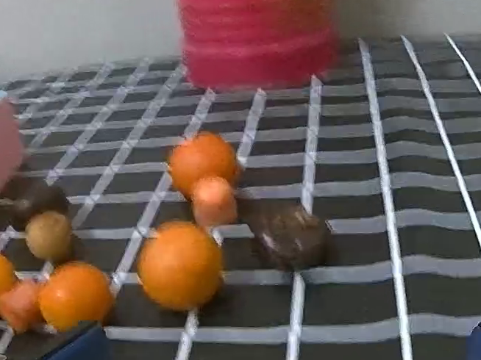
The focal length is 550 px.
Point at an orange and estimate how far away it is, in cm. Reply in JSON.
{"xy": [181, 264], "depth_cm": 23.3}
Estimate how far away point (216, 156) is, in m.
0.317
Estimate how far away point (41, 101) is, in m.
0.525
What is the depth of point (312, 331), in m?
0.231
